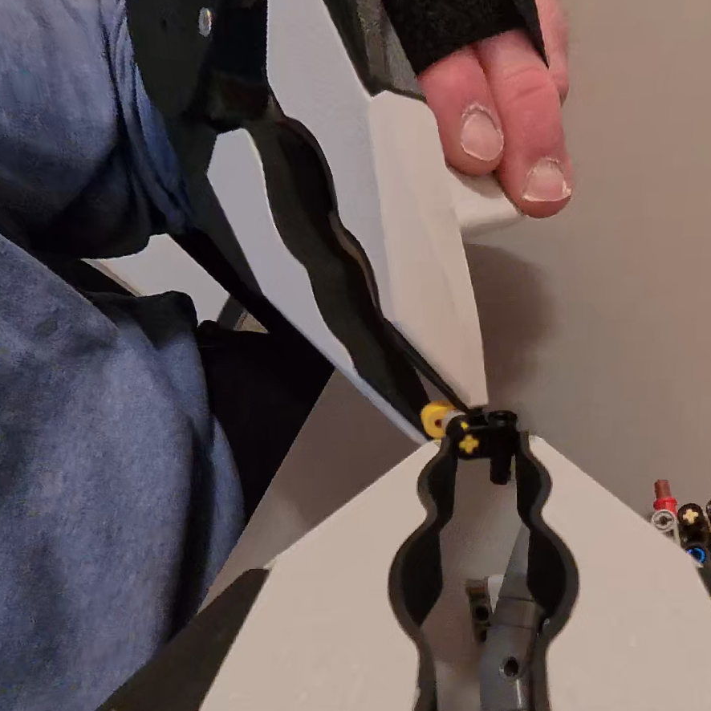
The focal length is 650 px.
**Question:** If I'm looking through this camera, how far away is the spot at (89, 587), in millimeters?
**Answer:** About 323mm

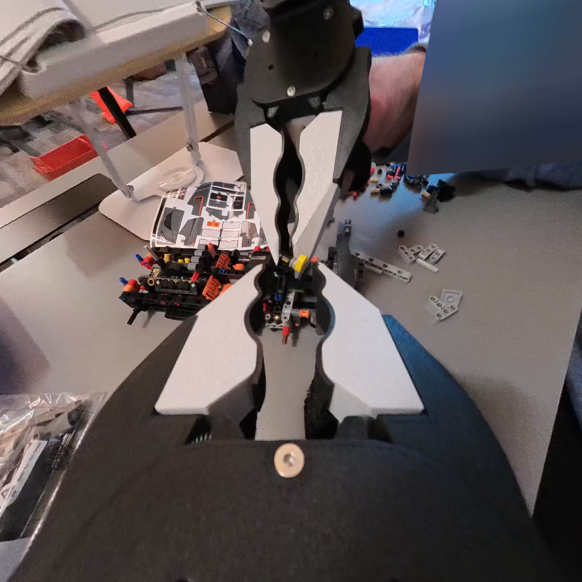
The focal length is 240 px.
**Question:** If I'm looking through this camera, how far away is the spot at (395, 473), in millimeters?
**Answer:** About 47mm

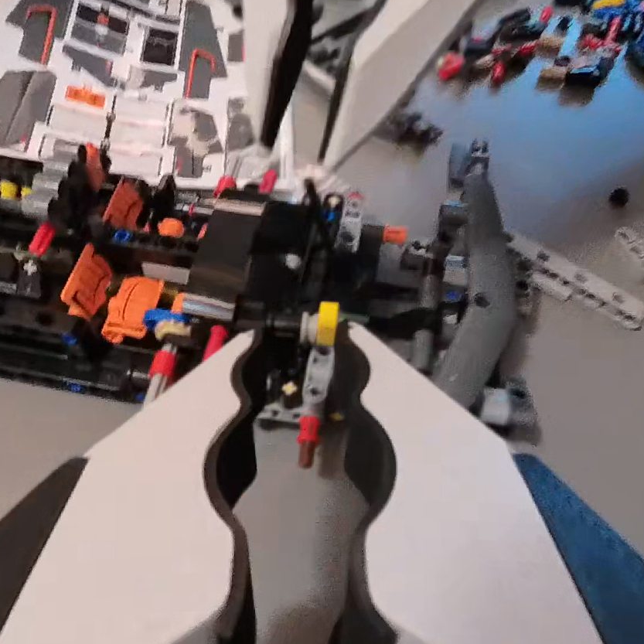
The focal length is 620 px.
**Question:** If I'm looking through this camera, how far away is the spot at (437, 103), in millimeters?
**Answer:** About 315mm

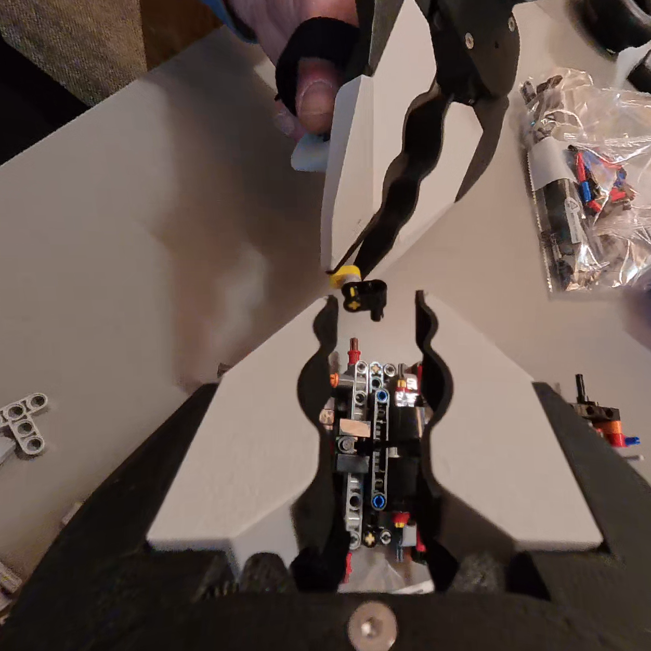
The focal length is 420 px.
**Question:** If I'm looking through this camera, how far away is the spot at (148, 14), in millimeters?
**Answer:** About 642mm

